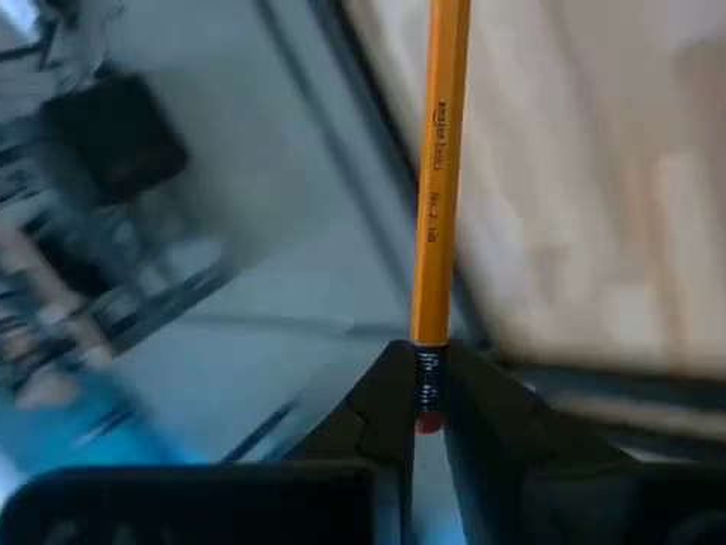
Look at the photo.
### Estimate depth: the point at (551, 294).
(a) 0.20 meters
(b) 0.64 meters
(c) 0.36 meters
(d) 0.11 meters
(c) 0.36 meters

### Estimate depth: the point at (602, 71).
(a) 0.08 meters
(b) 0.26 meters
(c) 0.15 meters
(b) 0.26 meters

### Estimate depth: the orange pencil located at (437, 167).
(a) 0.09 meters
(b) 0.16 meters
(a) 0.09 meters

